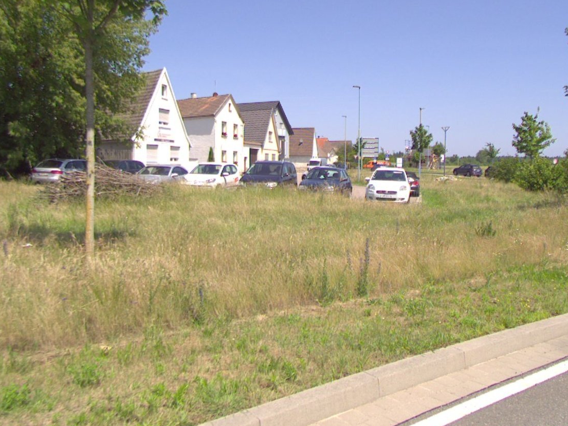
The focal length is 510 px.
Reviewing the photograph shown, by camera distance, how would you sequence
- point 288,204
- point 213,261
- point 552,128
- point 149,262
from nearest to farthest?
point 149,262 → point 213,261 → point 288,204 → point 552,128

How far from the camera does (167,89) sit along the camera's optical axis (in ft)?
126

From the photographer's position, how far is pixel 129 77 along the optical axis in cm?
2491

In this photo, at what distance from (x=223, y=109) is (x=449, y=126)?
2185 cm

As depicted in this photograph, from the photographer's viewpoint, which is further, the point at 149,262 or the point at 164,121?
the point at 164,121

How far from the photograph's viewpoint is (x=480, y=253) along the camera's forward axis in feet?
25.3

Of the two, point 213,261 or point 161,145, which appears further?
point 161,145

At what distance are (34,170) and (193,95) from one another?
32.6 meters

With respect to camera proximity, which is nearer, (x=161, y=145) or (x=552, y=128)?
(x=161, y=145)

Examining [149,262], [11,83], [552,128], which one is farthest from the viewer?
[552,128]

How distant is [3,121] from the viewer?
81.6 ft

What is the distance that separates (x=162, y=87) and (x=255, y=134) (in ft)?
81.1

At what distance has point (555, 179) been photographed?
25962 mm

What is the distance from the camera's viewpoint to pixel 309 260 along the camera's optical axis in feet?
22.8

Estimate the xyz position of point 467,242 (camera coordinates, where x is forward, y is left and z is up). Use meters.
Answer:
(9.21, -3.32, -0.51)

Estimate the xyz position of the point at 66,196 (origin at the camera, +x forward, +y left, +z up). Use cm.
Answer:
(1238, 525, 40)

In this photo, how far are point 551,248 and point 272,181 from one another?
1099cm

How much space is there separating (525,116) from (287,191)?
31717mm

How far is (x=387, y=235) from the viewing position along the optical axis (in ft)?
30.7

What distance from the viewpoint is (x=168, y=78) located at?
38.2 m

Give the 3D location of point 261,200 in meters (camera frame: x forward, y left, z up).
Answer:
(14.58, 0.64, 0.34)

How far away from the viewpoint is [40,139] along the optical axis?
24388mm

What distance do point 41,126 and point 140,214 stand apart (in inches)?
617
